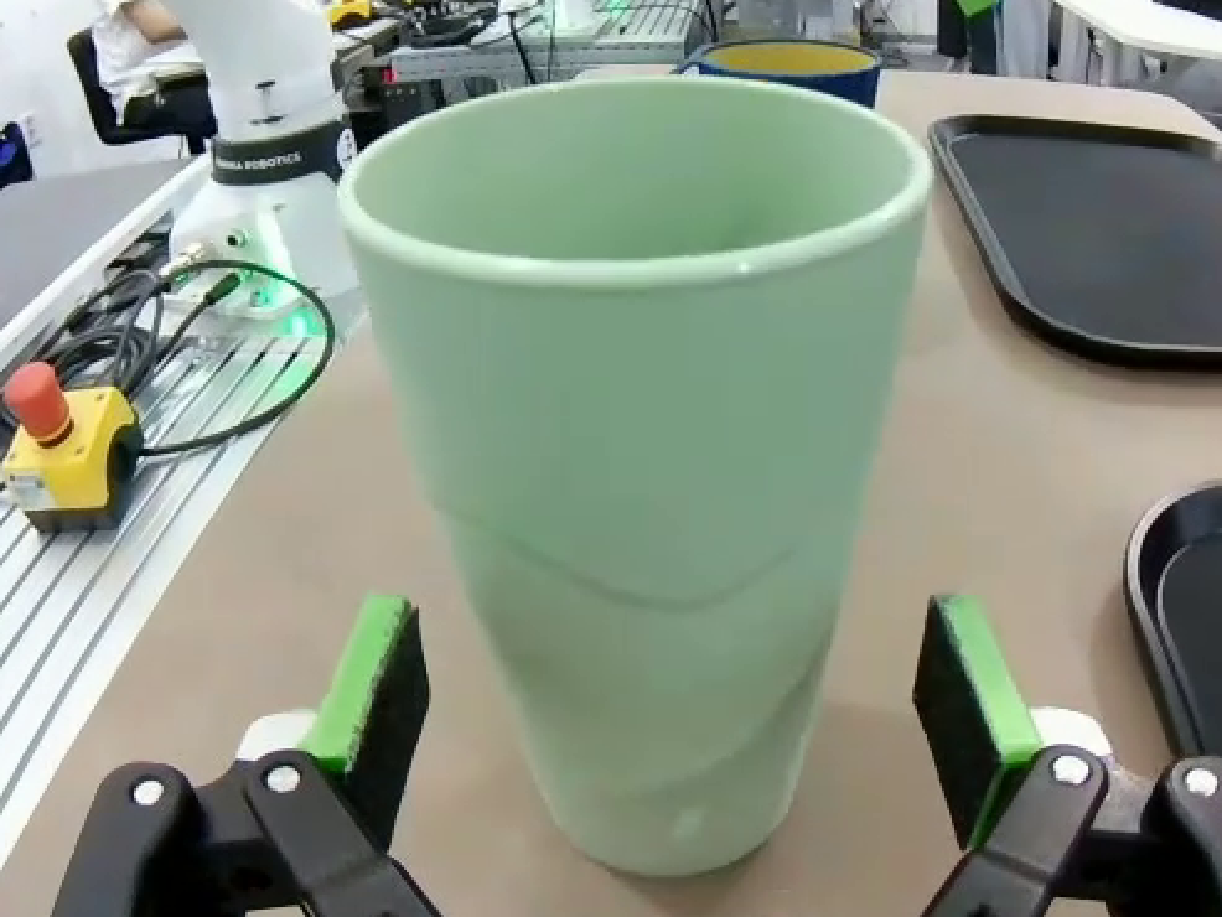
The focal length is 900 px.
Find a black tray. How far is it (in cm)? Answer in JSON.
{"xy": [1148, 249], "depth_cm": 46.8}
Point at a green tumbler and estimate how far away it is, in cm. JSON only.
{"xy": [635, 281], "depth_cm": 9.4}
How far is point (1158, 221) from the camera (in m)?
0.50
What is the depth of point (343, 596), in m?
0.27
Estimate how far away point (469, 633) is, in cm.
25.5
